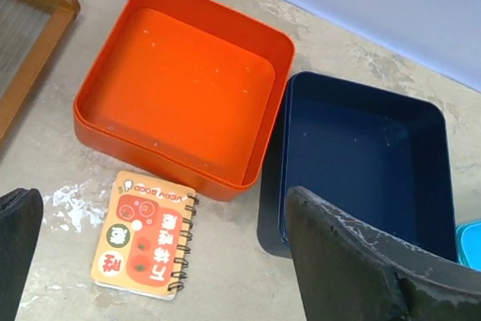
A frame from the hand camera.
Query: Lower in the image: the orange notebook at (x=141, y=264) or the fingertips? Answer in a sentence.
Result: The orange notebook at (x=141, y=264) is lower in the image.
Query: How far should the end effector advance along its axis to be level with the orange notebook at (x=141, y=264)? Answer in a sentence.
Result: Projected onto the approach axis, the distance from the fingertips to the orange notebook at (x=141, y=264) comes to 8.7 cm.
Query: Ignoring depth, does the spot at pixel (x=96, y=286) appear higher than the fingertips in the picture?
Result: No.
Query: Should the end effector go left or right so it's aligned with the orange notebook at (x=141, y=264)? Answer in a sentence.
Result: With the gripper as reference, the orange notebook at (x=141, y=264) sits to the left.
